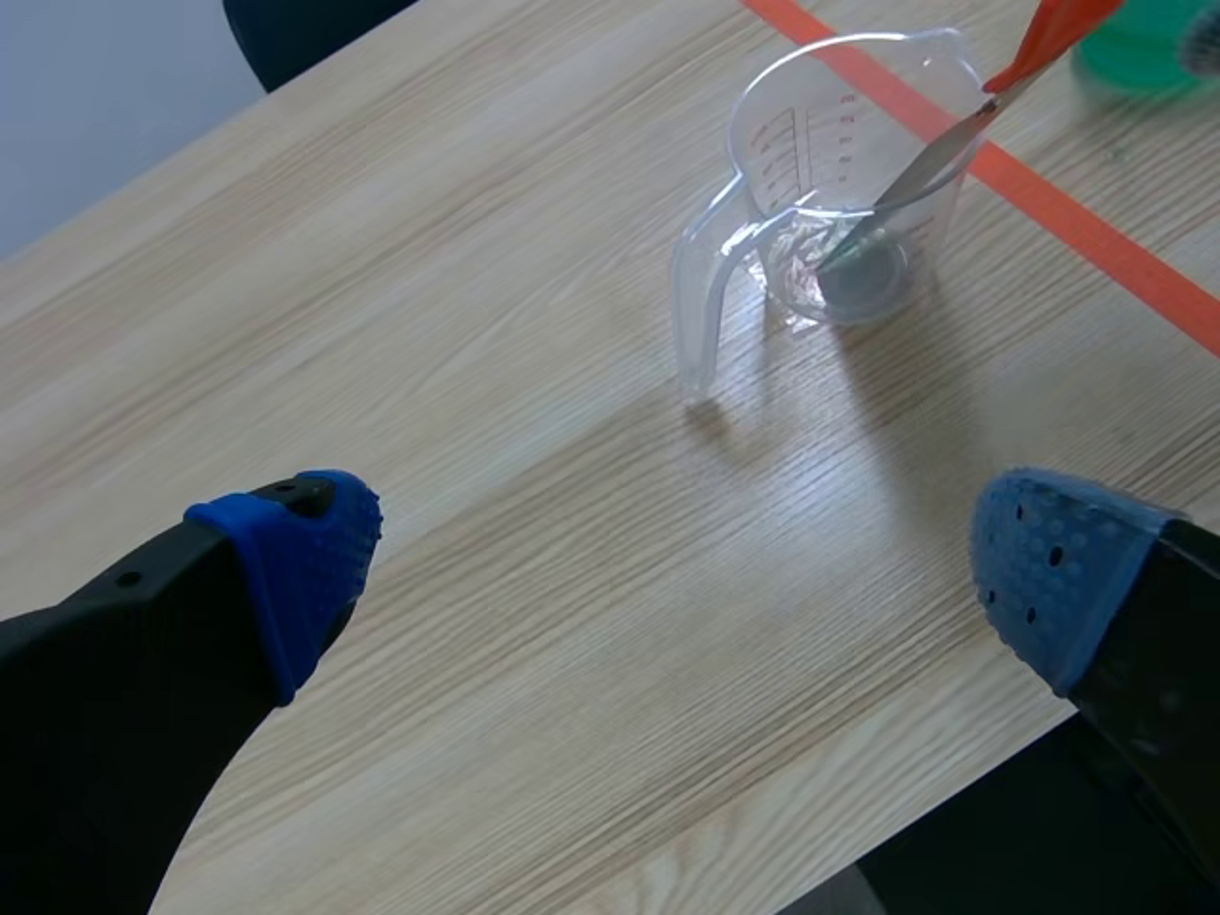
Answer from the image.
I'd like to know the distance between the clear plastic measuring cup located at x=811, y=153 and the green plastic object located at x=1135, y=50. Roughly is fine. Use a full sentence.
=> The distance from the clear plastic measuring cup located at x=811, y=153 to the green plastic object located at x=1135, y=50 is 15 centimetres.
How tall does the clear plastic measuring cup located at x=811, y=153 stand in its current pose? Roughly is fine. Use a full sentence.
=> The clear plastic measuring cup located at x=811, y=153 rises 9 centimetres from the table.
